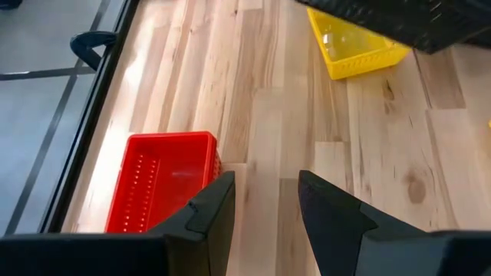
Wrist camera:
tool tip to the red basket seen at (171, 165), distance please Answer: It measures 265 millimetres.
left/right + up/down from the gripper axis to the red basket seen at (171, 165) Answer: Move the gripper 117 millimetres left and 97 millimetres down.
